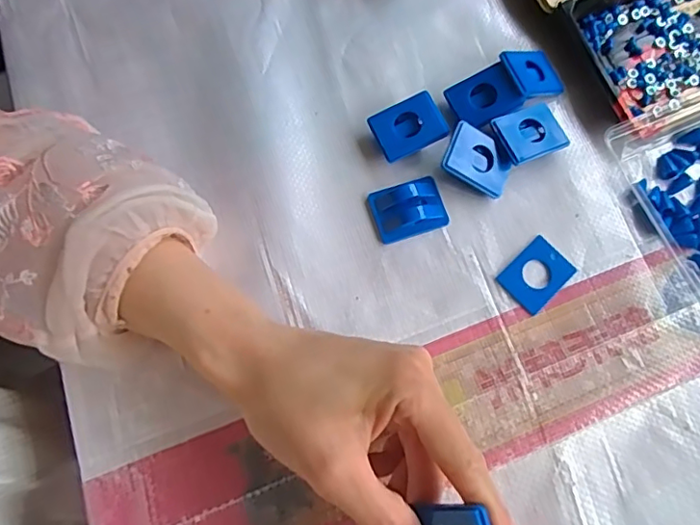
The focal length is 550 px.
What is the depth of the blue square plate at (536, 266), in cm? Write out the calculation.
Endpoints: (558, 251), (512, 300)
Physical size ≈ 4.1 cm
Apparent size = √((558 - 512)² + (300 - 251)²) = 67 px
Distance = focal length × physical size / apparent size = 550 × 4.1 / 67 = 33.7 cm
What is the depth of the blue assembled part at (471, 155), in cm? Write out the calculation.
Endpoints: (449, 143), (507, 177)
Physical size ≈ 4.3 cm
Apparent size = √((507 - 449)² + (177 - 143)²) = 67 px
Distance = focal length × physical size / apparent size = 550 × 4.3 / 67 = 35.3 cm
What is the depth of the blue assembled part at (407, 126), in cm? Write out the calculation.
Endpoints: (376, 143), (440, 111)
Physical size ≈ 4.7 cm
Apparent size = √((440 - 376)² + (143 - 111)²) = 72 px
Distance = focal length × physical size / apparent size = 550 × 4.7 / 72 = 35.9 cm
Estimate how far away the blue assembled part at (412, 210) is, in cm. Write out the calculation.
Endpoints: (371, 220), (441, 198)
Physical size ≈ 4.5 cm
Apparent size = √((441 - 371)² + (220 - 198)²) = 73 px
Distance = focal length × physical size / apparent size = 550 × 4.5 / 73 = 33.9 cm
